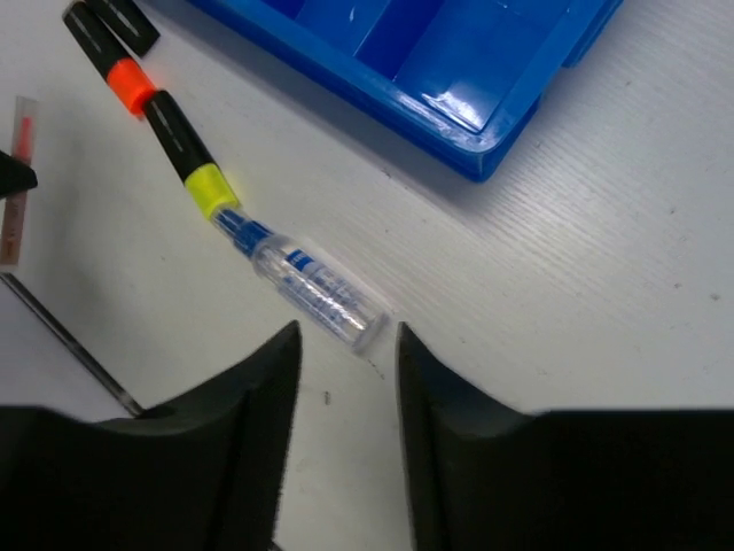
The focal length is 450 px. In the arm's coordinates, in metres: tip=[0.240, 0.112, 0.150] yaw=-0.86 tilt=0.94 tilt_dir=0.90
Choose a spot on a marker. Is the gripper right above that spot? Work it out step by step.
Marker: pixel (106, 52)
Going straight down, the gripper lands at: (412, 314)
Gap right in the image ≈ -0.224 m
Gap up in the image ≈ 0.187 m
Image right, in the arm's axes = (cos(yaw), sin(yaw)) = (cos(-0.86), sin(-0.86)) = (0.652, -0.758)
Image up, in the arm's axes = (-sin(yaw), cos(yaw)) = (0.758, 0.652)
Move = gap right × image right + gap up × image up = -0.224 × (0.652, -0.758) + 0.187 × (0.758, 0.652) = (-0.004, 0.292) m
Goal = tip + move = (0.240, 0.112) + (-0.004, 0.292) = (0.236, 0.404) m
Distance to move = √((-0.004)² + 0.292²) = 0.292 m
Lined up (within 0.02 m)? 0.292 ≥ 0.02, so no
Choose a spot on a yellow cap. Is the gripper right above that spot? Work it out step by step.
Yellow cap: pixel (208, 186)
Going straight down, the gripper lands at: (412, 314)
Gap right in the image ≈ -0.137 m
Gap up in the image ≈ 0.085 m
Image right, in the arm's axes = (cos(yaw), sin(yaw)) = (cos(-0.86), sin(-0.86)) = (0.652, -0.758)
Image up, in the arm's axes = (-sin(yaw), cos(yaw)) = (0.758, 0.652)
Move = gap right × image right + gap up × image up = -0.137 × (0.652, -0.758) + 0.085 × (0.758, 0.652) = (-0.025, 0.159) m
Goal = tip + move = (0.240, 0.112) + (-0.025, 0.159) = (0.215, 0.271) m
Distance to move = √((-0.025)² + 0.159²) = 0.161 m
Lined up (within 0.02 m)? 0.161 ≥ 0.02, so no
